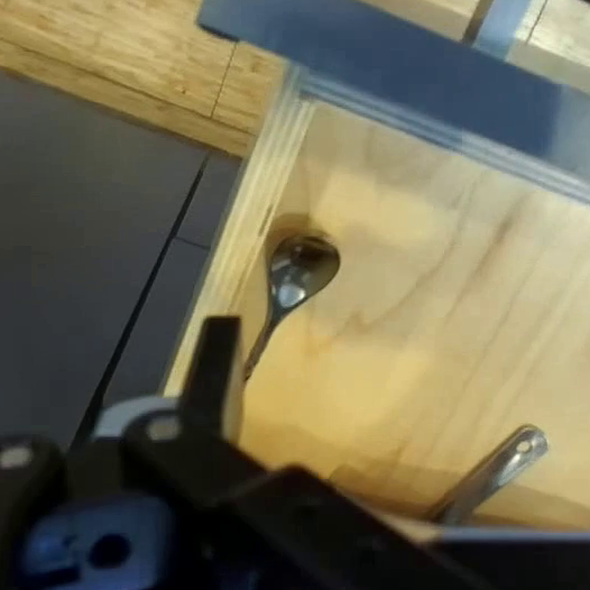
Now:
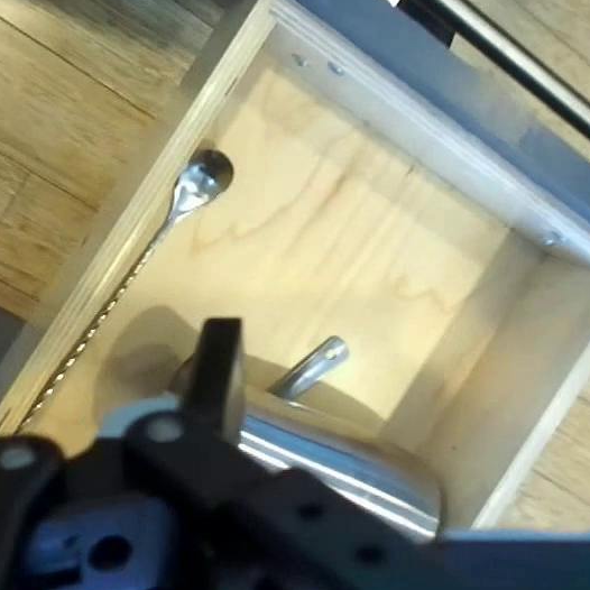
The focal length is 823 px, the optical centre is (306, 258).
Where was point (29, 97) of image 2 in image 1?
out of view
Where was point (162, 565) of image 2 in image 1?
on the gripper
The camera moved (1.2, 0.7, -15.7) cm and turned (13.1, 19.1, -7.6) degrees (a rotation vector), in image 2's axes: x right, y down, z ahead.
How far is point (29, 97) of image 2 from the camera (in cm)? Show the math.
Match in image 1: out of view, so can't triangulate
Estimated depth ≈ 100.4 cm
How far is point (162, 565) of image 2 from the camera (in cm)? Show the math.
Match in image 1: it moves with the camera, so can't triangulate
Estimated depth ≈ 11.6 cm
